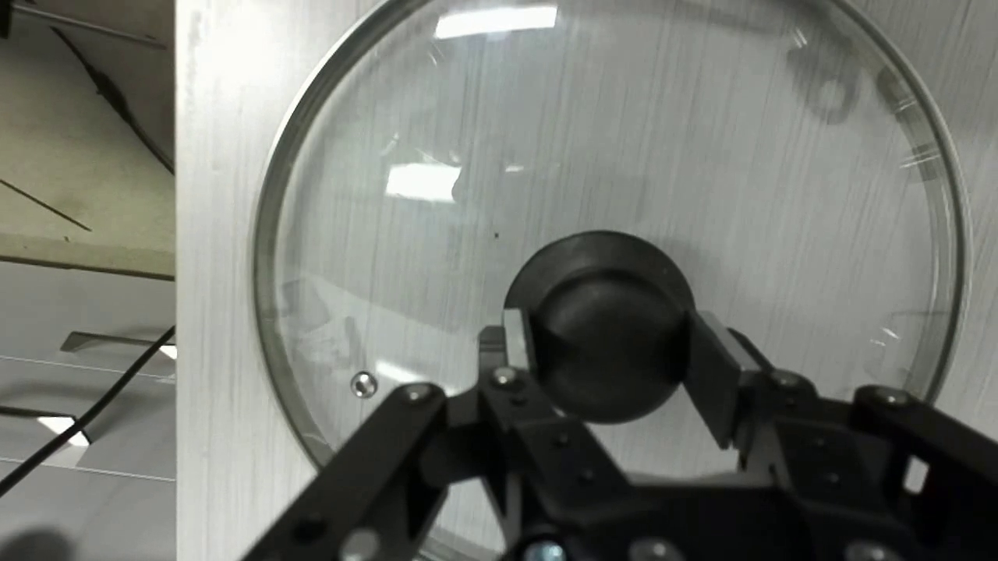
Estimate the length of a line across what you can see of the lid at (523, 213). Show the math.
Real size: about 26.1 cm
Edges: (255, 241), (956, 168)
Apparent size = sqrt((956 - 255)^2 + (241 - 168)^2) = 705 px
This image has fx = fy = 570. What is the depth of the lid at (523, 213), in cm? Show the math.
Depth = focal length * real size / apparent size = 570 * 26.1 / 705 = 21.1 cm
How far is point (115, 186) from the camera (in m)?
1.17
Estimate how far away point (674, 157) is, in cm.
22.0
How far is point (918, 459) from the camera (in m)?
0.11
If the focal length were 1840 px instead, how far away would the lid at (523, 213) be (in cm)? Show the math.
Depth = focal length * real size / apparent size = 1840 * 26.1 / 705 = 68.1 cm
